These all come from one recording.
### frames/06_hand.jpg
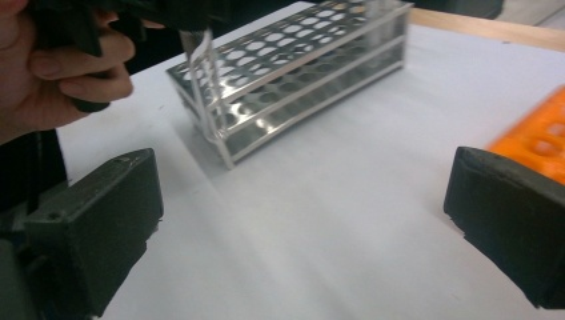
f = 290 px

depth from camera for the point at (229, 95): It's about 23.7 cm away.
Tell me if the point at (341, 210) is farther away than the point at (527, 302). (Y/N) Y
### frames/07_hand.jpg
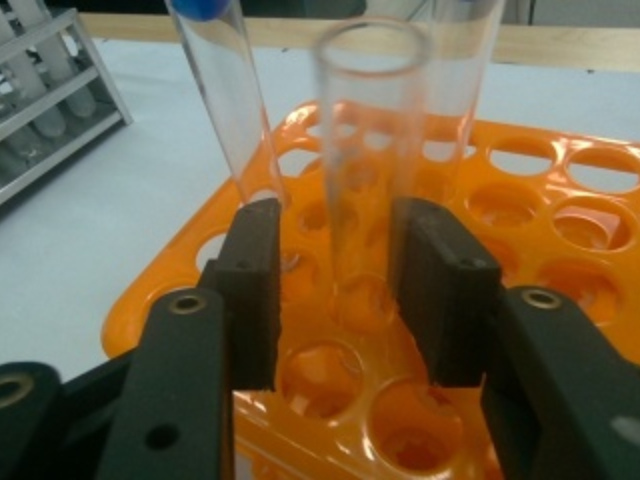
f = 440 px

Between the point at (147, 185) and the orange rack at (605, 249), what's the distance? That's roughly 21.3 cm.
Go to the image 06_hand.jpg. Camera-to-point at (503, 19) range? It's 174.7 cm away.
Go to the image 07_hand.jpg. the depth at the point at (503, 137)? About 14.4 cm from the camera.
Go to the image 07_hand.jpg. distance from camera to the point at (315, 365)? 10.1 cm from the camera.
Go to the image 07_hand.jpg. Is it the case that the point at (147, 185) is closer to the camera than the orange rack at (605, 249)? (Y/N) N
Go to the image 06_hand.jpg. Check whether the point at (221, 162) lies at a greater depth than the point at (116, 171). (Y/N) Y
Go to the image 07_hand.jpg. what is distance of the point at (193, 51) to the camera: 9.1 cm.
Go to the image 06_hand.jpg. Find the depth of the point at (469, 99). The depth is 28.6 cm.
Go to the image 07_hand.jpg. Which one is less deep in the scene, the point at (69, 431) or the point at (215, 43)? I'd say the point at (69, 431).
